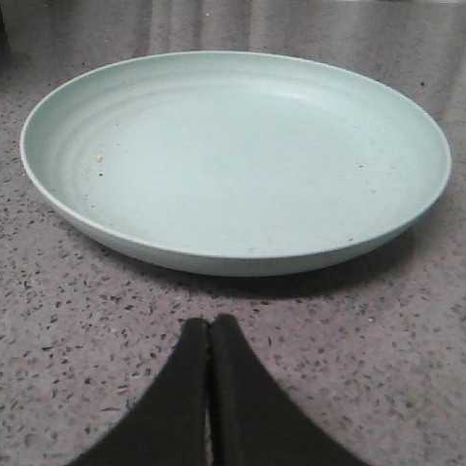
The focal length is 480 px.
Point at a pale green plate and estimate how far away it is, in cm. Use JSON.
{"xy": [233, 156], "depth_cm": 25.8}
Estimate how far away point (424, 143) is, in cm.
24.0
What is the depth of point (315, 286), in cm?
18.8
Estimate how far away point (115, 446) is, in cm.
6.6
